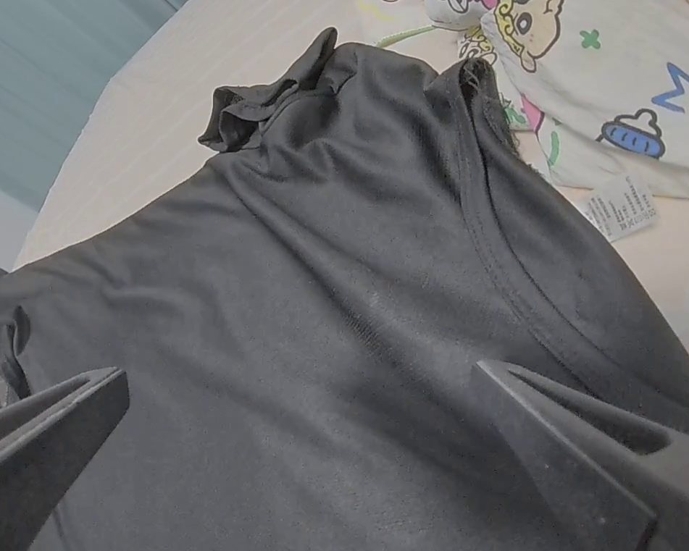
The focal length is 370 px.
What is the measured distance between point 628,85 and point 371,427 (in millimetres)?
151

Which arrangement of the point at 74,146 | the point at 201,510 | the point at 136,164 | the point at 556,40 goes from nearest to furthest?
1. the point at 556,40
2. the point at 201,510
3. the point at 136,164
4. the point at 74,146

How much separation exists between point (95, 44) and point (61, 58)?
0.197 m

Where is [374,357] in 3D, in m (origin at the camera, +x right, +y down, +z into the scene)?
(0.013, 0.034, 0.159)

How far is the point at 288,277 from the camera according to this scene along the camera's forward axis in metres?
0.201

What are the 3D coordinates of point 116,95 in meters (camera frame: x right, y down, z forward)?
(-0.632, -0.479, 0.835)

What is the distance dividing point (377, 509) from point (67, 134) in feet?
7.048

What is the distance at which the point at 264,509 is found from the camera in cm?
16.0

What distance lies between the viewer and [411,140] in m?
0.187

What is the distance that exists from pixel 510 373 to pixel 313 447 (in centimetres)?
9.7

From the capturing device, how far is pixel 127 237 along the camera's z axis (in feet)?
1.093

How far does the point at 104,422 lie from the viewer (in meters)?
0.081

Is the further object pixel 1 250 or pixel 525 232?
pixel 1 250

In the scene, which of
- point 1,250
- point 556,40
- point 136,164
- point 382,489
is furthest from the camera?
point 1,250

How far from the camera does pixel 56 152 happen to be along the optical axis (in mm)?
1599

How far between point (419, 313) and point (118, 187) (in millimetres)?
459

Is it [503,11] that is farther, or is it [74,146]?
[74,146]

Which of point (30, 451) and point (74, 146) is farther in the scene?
point (74, 146)

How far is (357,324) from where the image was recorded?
0.552 feet

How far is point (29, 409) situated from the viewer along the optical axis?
6.1 centimetres

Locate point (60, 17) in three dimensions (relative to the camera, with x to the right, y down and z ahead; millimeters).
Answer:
(-1180, -1027, 1035)

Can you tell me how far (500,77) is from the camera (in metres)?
0.149

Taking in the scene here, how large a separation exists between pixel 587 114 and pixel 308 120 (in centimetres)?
17.1
